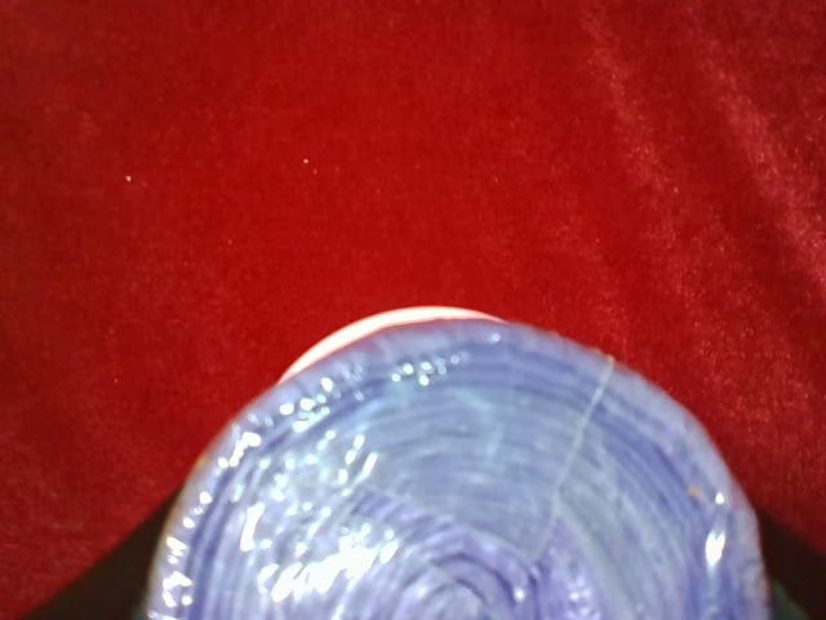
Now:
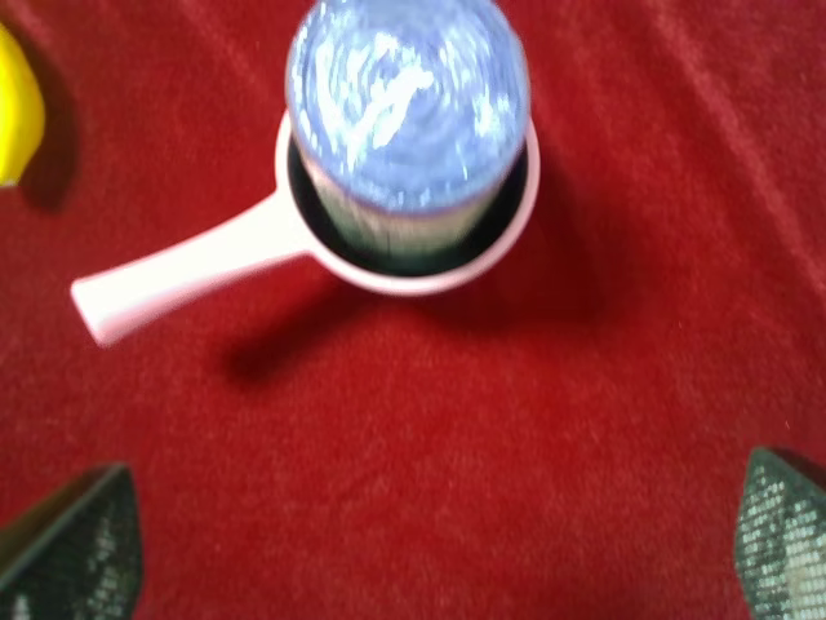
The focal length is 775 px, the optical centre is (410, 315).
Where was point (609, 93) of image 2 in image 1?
[716, 325]
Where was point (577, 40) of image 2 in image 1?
[672, 249]
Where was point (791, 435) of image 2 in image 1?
out of view
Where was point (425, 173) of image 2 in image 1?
out of view
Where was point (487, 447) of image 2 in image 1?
out of view
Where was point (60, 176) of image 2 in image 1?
out of view
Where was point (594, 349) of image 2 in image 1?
out of view
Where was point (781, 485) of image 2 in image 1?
out of view
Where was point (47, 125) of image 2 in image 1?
out of view
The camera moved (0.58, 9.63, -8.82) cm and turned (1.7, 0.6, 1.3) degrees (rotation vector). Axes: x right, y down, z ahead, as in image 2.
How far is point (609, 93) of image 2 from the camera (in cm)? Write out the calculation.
In image 1: (716, 325)
Lens distortion: small
Corrected for the turn = (716, 325) rotated by (-1.7, -0.6, -1.3) degrees = (707, 341)
Disparity in y = 341 - 93 = 248 px
Pixels from centre = 341 - 315 = 26 px
Depth = (focal length * move down - pixels from centre * move ahead) / disparity = (775 * 9.63 - 26 * (-8.82)) / 248 = (7463.25 - (-229.32)) / 248 = 7692.57 / 248 = 31.0 cm
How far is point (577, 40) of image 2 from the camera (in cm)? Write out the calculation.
In image 1: (672, 249)
Lens distortion: small
Corrected for the turn = (672, 249) rotated by (-1.7, -0.6, -1.3) degrees = (661, 266)
Disparity in y = 266 - 40 = 226 px
Pixels from centre = 266 - 315 = -49 px
Depth = (focal length * move down - pixels from centre * move ahead) / disparity = (775 * 9.63 - (-49) * (-8.82)) / 226 = (7463.25 - 432.18) / 226 = 7031.07 / 226 = 31.1 cm
